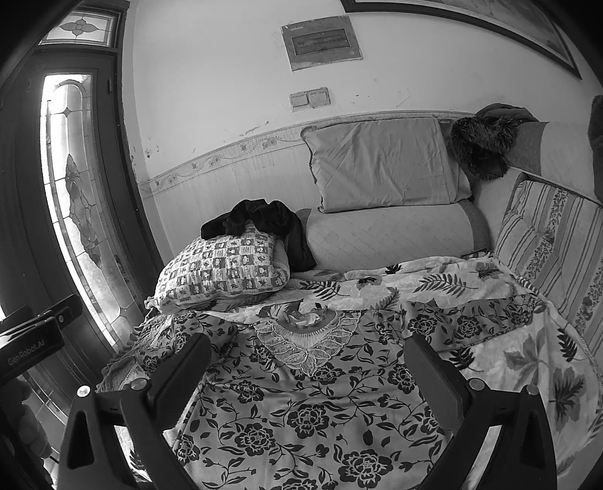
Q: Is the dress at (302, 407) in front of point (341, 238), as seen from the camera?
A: Yep.
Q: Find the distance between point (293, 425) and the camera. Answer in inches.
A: That's 13.4 in.
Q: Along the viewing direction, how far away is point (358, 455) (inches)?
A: Roughly 10.3 in from the viewpoint.
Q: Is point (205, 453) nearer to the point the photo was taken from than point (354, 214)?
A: Yep.
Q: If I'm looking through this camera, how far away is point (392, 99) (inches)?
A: Estimated at 30.1 in.
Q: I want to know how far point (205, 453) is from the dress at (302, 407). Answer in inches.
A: That's roughly 8.2 in.
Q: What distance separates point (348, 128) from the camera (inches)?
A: I'd say 31.0 in.
